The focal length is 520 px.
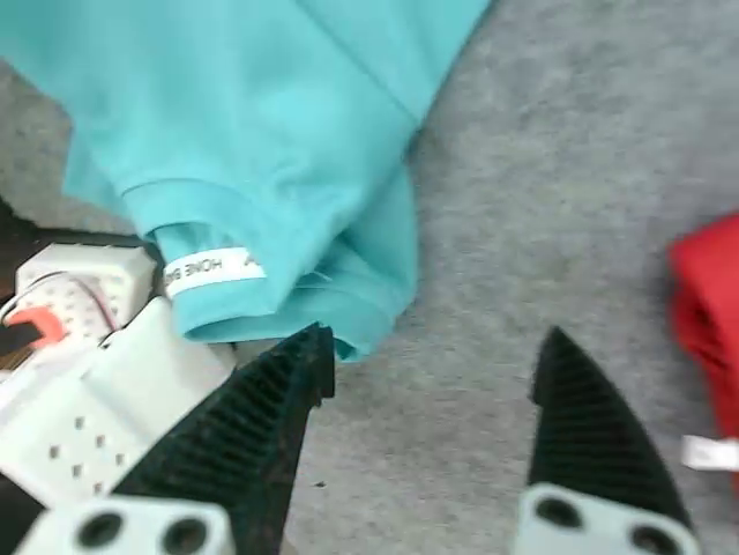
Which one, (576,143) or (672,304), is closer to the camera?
(576,143)

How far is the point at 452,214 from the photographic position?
0.569 ft

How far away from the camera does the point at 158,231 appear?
184 millimetres

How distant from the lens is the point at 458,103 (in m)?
0.153

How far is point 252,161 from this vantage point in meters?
0.172

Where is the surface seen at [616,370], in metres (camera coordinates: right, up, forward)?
(0.093, -0.036, 0.194)

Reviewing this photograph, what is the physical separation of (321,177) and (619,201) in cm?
9.1

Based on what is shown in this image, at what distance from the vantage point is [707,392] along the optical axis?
0.623ft

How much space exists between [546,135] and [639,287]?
61 mm

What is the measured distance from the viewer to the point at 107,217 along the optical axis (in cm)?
20.8

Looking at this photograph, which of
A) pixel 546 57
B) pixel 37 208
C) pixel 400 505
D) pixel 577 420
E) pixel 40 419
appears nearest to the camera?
pixel 577 420

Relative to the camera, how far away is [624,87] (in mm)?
141

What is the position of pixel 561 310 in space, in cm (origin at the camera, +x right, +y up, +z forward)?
(7.0, -1.3, 18.4)

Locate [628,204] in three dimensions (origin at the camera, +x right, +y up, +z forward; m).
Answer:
(0.080, 0.021, 0.158)

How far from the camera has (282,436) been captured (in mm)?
98

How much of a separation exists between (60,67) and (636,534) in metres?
0.201

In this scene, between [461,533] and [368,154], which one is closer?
[368,154]

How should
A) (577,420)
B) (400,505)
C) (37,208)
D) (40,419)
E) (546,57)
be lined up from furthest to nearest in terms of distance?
(400,505)
(37,208)
(40,419)
(546,57)
(577,420)

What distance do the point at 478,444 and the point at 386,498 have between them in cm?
6.7

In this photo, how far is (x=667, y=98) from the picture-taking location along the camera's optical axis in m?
0.140

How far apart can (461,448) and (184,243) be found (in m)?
0.149

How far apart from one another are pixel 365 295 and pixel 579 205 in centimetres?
7.3

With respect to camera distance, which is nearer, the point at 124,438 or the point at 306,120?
the point at 306,120
